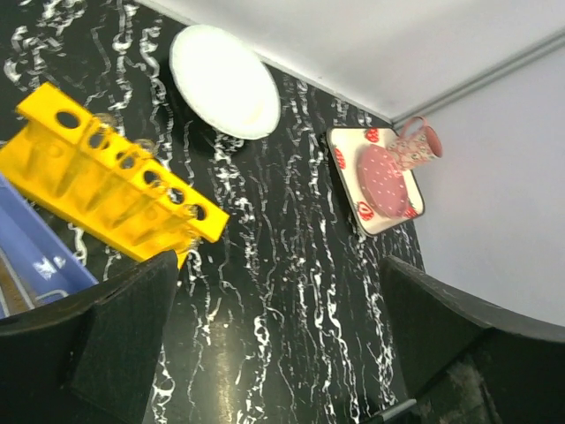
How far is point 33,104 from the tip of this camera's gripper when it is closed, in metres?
0.309

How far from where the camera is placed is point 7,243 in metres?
0.341

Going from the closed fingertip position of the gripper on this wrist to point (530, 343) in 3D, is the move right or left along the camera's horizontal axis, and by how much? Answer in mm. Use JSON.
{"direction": "right", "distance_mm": 45}

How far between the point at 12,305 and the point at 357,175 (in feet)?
2.216

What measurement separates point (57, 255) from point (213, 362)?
233 mm

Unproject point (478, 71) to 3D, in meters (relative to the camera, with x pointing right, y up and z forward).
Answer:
(0.509, 0.374, 0.889)

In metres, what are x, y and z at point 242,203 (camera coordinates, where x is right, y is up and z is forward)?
(-0.068, 0.019, 0.564)

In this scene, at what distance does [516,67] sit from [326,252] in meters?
0.686

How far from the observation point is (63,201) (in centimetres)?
37.7

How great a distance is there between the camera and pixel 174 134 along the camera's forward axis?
0.514 metres

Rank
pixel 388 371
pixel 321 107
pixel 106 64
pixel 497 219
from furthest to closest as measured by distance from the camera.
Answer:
pixel 497 219
pixel 321 107
pixel 388 371
pixel 106 64

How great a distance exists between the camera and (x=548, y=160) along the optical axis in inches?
31.36

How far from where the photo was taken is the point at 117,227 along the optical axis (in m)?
0.401

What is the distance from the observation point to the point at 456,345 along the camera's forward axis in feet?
0.274

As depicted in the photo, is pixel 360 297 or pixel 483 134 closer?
pixel 360 297

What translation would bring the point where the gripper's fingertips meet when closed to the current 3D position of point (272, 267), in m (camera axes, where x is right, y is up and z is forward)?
(-0.017, -0.066, 0.419)

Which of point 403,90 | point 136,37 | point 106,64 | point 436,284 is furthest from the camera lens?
point 403,90

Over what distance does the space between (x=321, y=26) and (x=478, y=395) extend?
725 mm

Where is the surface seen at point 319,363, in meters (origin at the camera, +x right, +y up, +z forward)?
(0.059, -0.249, 0.576)

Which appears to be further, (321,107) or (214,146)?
(321,107)

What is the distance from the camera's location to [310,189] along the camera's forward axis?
0.690 metres

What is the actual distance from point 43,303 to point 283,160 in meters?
0.446

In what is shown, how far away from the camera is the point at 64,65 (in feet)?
1.420

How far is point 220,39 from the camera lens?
58.7 centimetres

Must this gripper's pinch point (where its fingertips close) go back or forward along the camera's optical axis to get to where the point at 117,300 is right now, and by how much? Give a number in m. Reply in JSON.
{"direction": "back", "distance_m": 0.057}

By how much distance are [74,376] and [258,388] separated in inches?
18.28

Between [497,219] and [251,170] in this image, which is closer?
[251,170]
